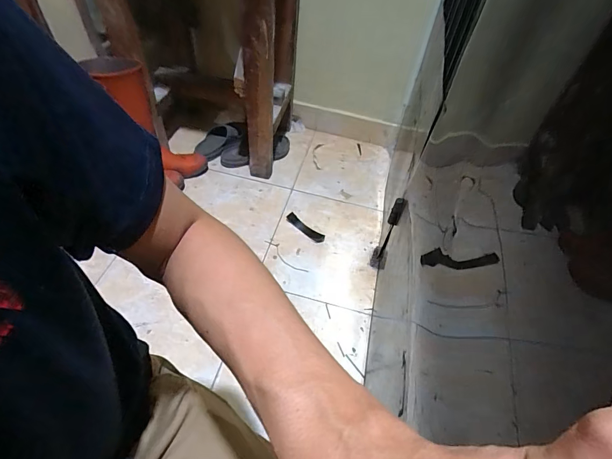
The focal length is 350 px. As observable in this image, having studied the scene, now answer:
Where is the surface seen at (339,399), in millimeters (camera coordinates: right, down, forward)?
(17, 87, 181)

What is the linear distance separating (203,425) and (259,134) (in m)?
0.847

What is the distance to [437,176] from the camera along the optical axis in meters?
1.139

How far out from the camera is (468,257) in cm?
106.5

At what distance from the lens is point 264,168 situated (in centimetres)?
124.4

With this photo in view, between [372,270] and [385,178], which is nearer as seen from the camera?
[372,270]

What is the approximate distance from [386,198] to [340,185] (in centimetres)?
17.4

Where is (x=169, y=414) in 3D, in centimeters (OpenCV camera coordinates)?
(-18.3, 24.8, 47.3)

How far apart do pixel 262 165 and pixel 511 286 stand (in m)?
0.847

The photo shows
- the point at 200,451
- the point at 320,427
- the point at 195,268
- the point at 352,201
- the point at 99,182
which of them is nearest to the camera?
the point at 320,427

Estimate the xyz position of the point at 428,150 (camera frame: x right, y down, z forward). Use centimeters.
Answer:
(38.9, -25.1, 111.8)

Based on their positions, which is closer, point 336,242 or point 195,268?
point 195,268

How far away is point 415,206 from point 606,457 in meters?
1.152

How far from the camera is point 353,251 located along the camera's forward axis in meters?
1.092

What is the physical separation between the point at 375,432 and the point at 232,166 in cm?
123.3

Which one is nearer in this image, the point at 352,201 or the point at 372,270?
the point at 372,270

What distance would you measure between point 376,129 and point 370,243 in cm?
53.9

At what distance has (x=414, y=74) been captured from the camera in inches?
46.61

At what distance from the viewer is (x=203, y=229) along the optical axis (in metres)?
0.306

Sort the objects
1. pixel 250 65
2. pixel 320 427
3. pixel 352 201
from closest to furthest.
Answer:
1. pixel 320 427
2. pixel 250 65
3. pixel 352 201

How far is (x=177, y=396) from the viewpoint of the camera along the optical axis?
1.613ft

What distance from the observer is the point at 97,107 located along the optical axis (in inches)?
8.72

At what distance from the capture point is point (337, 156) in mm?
1411
